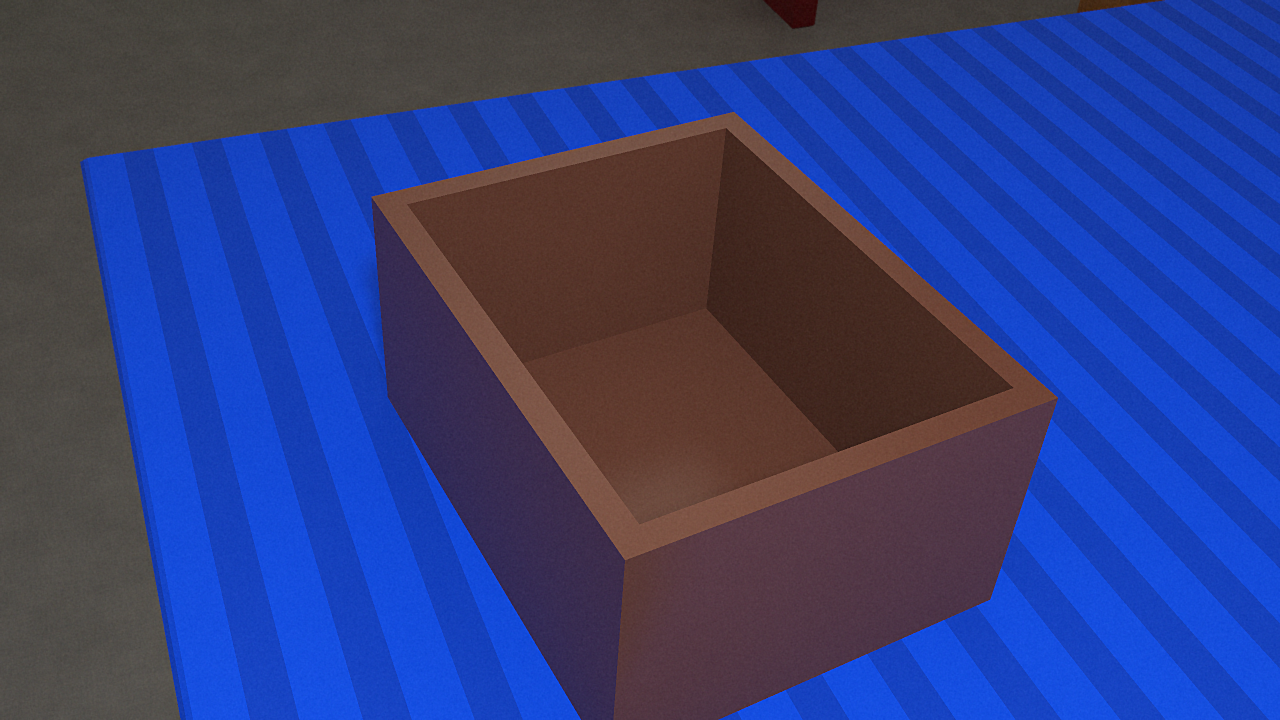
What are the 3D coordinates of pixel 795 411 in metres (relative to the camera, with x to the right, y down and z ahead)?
(0.032, 0.011, 0.284)

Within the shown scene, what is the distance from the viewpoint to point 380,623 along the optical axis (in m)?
0.240

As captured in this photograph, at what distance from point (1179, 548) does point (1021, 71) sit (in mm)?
194

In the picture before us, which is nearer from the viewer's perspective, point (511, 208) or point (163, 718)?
point (511, 208)

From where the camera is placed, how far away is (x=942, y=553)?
232 millimetres

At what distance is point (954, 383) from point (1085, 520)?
0.181 feet

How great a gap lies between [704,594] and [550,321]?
9.9 cm

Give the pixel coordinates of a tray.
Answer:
(692,397)

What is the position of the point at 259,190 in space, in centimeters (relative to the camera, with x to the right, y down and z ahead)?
(-9.5, -4.2, 34.1)

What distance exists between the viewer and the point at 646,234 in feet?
0.940

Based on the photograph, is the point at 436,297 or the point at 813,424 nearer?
the point at 436,297

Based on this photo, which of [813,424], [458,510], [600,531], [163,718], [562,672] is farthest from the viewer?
[163,718]

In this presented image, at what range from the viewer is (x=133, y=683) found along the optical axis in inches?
47.28

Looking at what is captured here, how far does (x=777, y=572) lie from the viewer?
210 millimetres

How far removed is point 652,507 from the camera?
261mm

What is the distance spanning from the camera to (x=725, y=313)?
0.302m

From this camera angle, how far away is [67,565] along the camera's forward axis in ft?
4.260

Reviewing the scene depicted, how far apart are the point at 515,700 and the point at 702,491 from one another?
5.8 cm
